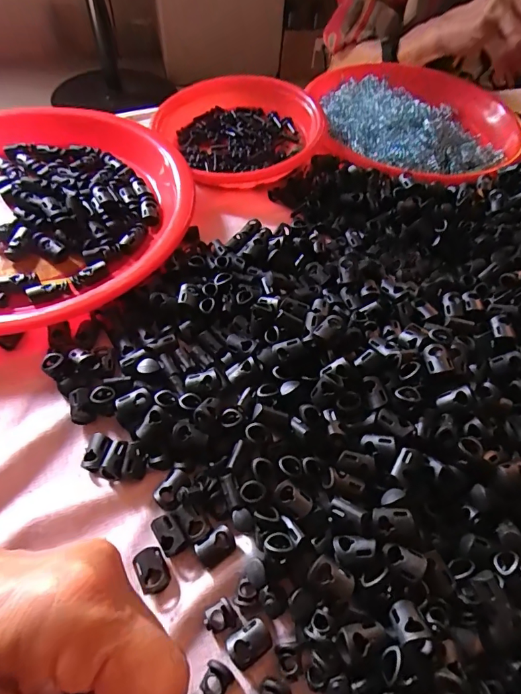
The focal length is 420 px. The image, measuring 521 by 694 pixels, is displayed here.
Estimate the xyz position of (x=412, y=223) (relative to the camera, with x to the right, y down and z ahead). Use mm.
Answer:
(122, -100, 337)

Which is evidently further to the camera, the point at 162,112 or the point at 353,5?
the point at 353,5

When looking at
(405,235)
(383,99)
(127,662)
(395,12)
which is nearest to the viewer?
(127,662)

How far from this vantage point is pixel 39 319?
0.260 meters

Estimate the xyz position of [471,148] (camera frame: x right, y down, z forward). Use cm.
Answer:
(20.1, -18.9, 39.8)

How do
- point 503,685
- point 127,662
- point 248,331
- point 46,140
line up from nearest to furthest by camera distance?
point 127,662
point 503,685
point 248,331
point 46,140

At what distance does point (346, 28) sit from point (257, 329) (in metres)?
0.558

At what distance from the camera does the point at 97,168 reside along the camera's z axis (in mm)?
371

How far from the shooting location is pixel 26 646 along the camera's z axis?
127mm

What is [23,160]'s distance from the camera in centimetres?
37.0

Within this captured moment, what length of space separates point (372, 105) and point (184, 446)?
0.382 m

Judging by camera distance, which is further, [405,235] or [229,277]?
[405,235]

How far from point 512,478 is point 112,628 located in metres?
0.197

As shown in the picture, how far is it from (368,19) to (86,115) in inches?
16.83

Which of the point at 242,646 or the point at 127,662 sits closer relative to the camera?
the point at 127,662

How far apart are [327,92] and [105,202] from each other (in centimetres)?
28.5

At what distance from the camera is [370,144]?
39.7 cm

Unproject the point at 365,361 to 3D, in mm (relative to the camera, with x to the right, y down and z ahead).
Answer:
(63, 9, 250)

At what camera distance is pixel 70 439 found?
245 millimetres

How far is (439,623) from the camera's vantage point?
0.608ft

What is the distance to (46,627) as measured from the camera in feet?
0.422

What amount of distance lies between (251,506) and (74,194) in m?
0.287

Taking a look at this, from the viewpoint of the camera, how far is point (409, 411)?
23.4 cm
